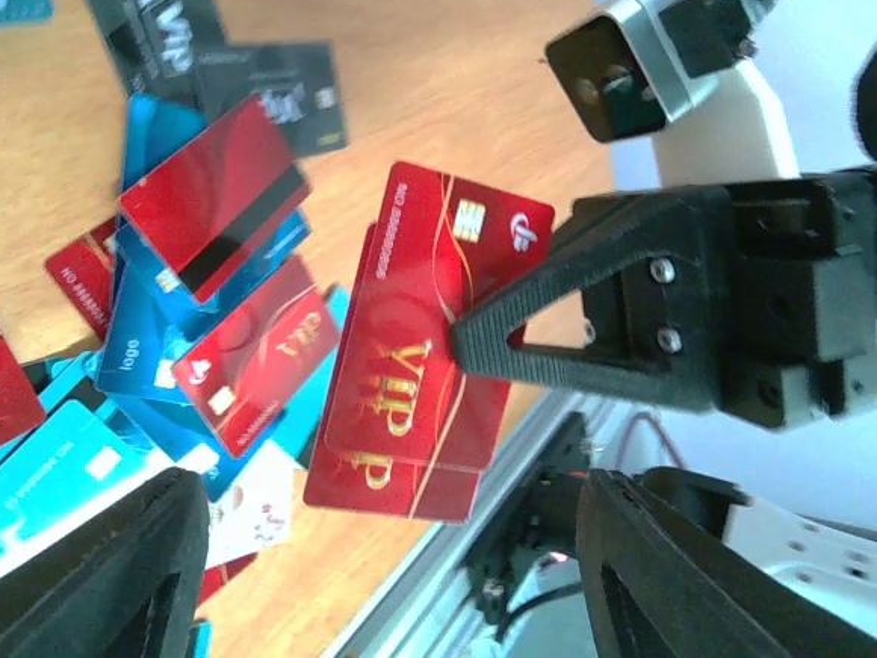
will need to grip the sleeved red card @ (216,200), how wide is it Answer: Roughly 5 cm
